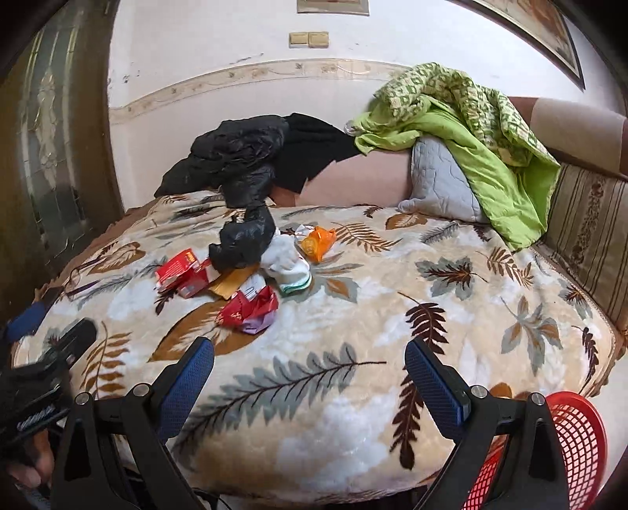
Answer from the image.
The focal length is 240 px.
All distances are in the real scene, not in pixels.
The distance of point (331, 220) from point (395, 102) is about 487mm.
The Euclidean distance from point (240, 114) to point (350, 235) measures 795mm.
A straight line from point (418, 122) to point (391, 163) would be 191mm long.
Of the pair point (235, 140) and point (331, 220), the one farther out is point (235, 140).
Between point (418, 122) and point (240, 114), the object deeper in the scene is point (240, 114).
